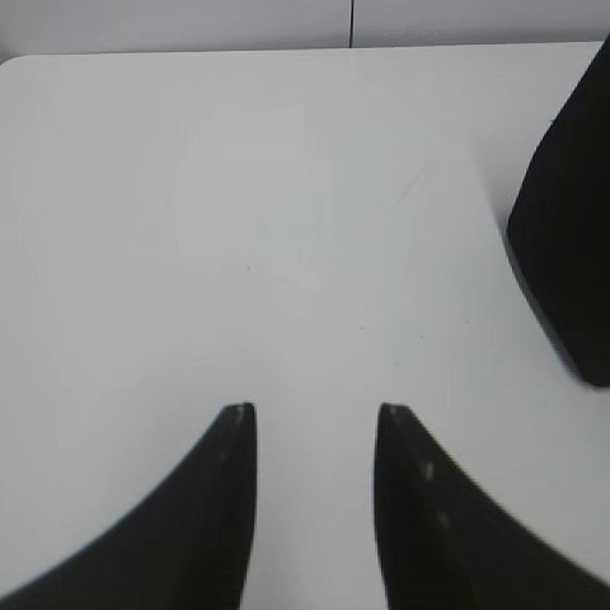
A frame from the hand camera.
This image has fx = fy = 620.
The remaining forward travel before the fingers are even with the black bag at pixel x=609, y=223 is 0.241 metres.
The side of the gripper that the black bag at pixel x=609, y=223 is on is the right.
